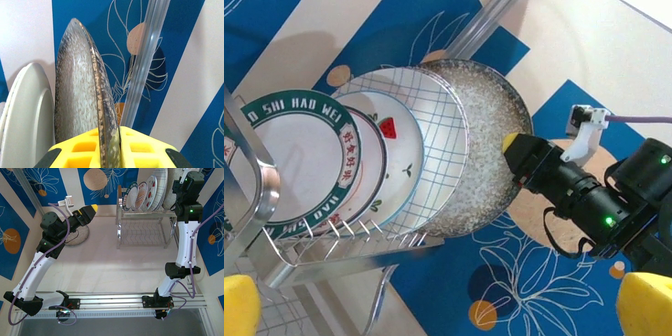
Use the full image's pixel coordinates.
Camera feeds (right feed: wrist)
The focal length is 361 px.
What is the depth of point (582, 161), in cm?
44.6
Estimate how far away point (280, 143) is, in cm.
40.8
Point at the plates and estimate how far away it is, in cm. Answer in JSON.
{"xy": [412, 150], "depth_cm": 46.8}
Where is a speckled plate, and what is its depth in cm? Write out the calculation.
Location: (490, 122)
Endpoints: (476, 62), (477, 228)
Apparent size = √((477 - 476)² + (228 - 62)²) = 166 px
Real size ≈ 24.8 cm
Distance from the camera = focal length × real size / apparent size = 361 × 24.8 / 166 = 53.9 cm
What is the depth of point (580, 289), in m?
0.69
